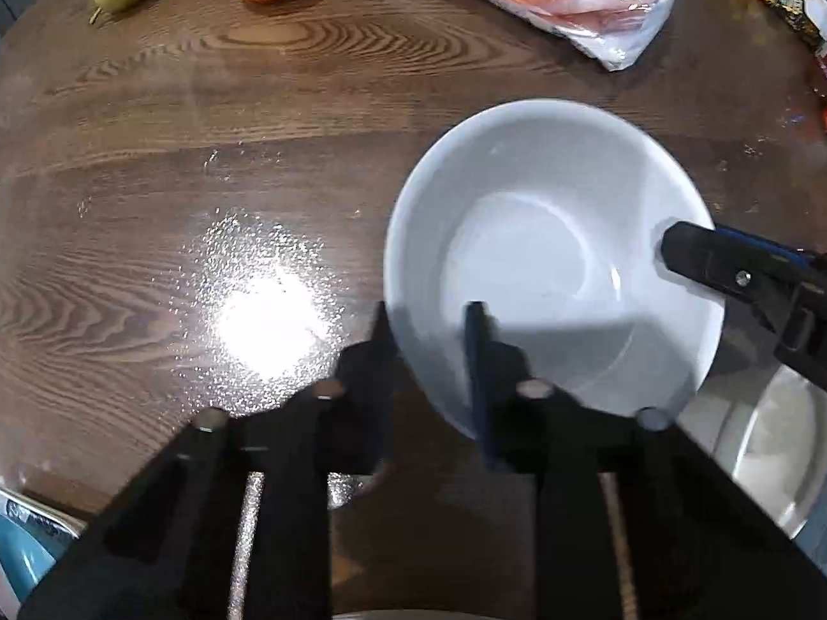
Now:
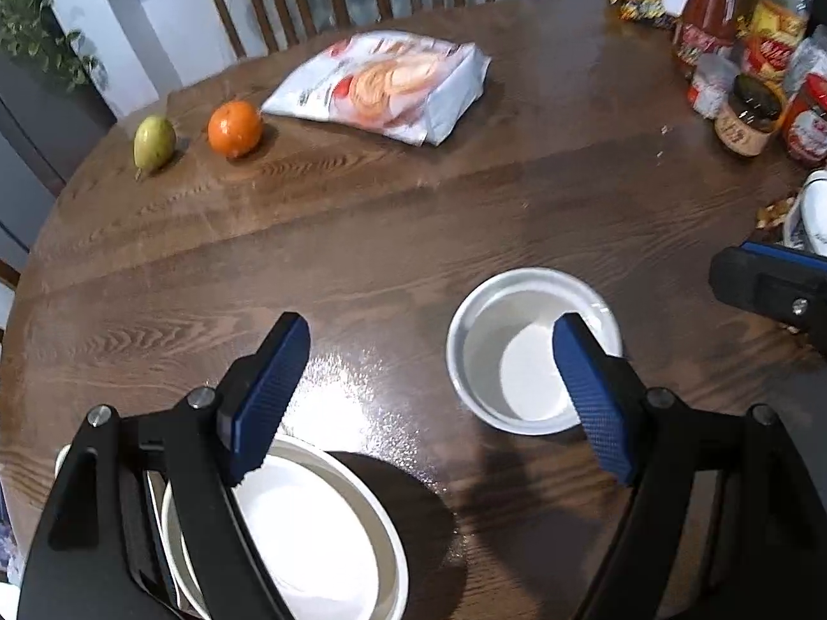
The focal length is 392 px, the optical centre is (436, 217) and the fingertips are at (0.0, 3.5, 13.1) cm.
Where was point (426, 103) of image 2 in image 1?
[644, 13]
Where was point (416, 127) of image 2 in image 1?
[613, 40]
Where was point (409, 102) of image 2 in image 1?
[615, 0]
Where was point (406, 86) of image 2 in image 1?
out of view
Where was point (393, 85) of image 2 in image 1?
out of view
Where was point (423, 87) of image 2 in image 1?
out of view
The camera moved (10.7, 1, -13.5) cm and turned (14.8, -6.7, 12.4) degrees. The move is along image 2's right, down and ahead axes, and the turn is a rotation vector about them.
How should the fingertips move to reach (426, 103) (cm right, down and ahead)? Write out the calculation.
In image 1: (644, 13)
Lens distortion: too large to triangulate
Estimated depth ≈ 29.8 cm
Right of the camera ≈ -0.8 cm
Down from the camera ≈ -8.9 cm
From the fingertips = (right, down, depth) - fingertips = (-0.8, -8.9, 29.8) - (0.0, 3.5, 13.1) = (-0.8, -12.4, 16.7) cm
Would the fingertips close on that exact spot? no
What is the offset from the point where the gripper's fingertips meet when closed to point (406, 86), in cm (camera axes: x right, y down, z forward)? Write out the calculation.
In image 1: out of view, so can't triangulate
Estimated depth ≈ 30.8 cm
Right of the camera ≈ -2.5 cm
Down from the camera ≈ -10.7 cm
From the fingertips = (right, down, depth) - fingertips = (-2.5, -10.7, 30.8) - (0.0, 3.5, 13.1) = (-2.5, -14.2, 17.7) cm
Would the fingertips close on that exact spot? no
